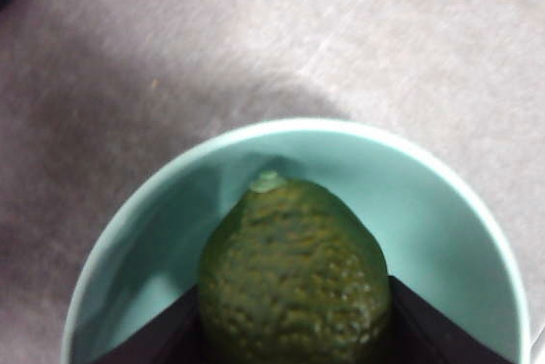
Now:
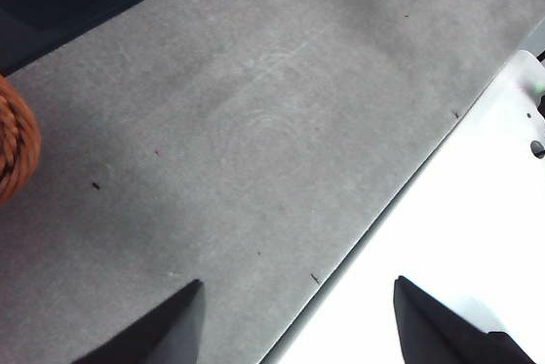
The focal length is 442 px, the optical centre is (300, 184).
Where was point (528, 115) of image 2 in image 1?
out of view
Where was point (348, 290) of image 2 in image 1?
out of view
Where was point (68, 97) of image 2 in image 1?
out of view
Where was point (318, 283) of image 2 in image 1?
out of view
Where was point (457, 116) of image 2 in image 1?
out of view
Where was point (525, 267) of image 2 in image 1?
out of view
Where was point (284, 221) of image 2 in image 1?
out of view
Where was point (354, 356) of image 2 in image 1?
out of view
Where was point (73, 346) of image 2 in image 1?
out of view
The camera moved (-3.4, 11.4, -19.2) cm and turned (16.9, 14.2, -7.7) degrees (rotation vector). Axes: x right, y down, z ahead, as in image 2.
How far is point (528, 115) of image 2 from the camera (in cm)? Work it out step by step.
Same point in image 1: out of view, so can't triangulate
Estimated depth ≈ 47.0 cm
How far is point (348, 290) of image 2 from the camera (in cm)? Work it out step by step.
Same point in image 1: out of view, so can't triangulate
Estimated depth ≈ 32.8 cm
